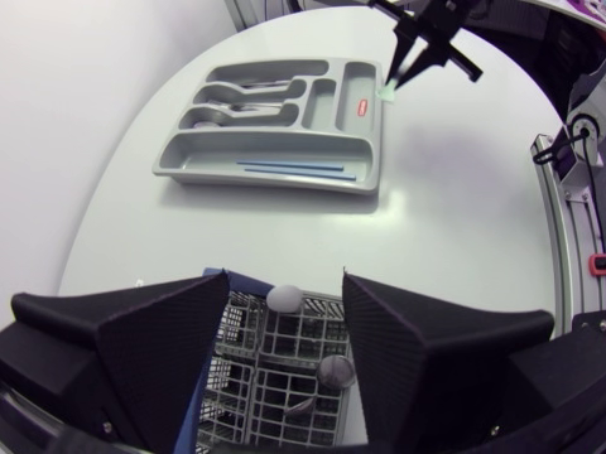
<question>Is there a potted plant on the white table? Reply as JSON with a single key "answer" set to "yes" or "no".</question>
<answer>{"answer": "no"}</answer>
<question>If I'm looking through this camera, how far away is the point at column 94, row 107 (centimetres)? Format: JSON</question>
<answer>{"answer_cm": 51.0}</answer>
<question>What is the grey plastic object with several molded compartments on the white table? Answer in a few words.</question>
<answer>A cutlery tray</answer>
<question>What's the length of the vector from the spot @ column 285, row 299 to the point at column 373, row 97 (centimetres)? Format: JSON</question>
<answer>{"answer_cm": 39.7}</answer>
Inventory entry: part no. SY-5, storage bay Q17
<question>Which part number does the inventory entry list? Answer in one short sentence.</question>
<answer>The part number listed is SY-5.</answer>
<question>I need the actual distance from the point at column 359, row 98 to the point at column 282, row 97, not the on-screen one. Give it in centimetres. Format: JSON</question>
<answer>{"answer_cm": 14.3}</answer>
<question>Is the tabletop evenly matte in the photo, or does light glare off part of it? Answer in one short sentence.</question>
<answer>Light glares off part of the tabletop.</answer>
